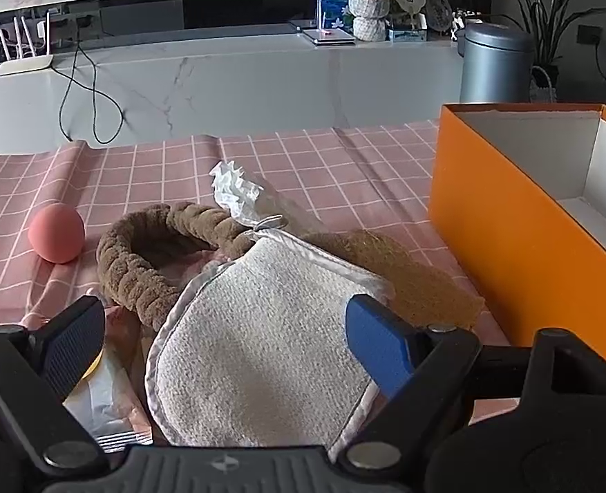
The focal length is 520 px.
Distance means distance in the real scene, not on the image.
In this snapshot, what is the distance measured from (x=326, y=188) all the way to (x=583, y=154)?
0.296 meters

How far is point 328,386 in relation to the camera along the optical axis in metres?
0.284

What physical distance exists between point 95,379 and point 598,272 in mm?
293

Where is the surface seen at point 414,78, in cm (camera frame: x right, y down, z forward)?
(39.7, -56.2, 167.9)

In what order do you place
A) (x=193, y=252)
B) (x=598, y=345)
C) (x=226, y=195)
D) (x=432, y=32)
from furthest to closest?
(x=432, y=32)
(x=193, y=252)
(x=226, y=195)
(x=598, y=345)

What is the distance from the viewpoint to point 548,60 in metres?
1.786

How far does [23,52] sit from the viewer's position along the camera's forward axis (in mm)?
1496

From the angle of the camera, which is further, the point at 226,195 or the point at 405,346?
the point at 226,195

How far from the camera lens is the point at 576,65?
2087 mm

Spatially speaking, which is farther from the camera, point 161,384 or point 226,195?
point 226,195

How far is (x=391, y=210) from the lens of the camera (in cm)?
51.6

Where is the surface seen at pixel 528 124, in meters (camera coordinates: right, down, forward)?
(0.228, -0.113, 0.468)

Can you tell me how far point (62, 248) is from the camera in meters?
0.410

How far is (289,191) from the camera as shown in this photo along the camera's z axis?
54.9 centimetres

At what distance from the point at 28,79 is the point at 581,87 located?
2.338m

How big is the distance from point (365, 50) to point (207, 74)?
522mm

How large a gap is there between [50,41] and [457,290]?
66.13 inches

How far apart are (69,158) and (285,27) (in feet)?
4.491

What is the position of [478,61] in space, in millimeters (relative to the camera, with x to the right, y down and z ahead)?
(581, -571, 1516)

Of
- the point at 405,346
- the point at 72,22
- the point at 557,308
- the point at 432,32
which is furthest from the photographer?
the point at 432,32

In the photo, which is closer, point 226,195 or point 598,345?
point 598,345

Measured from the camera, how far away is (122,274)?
0.329 metres

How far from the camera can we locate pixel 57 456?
0.196ft
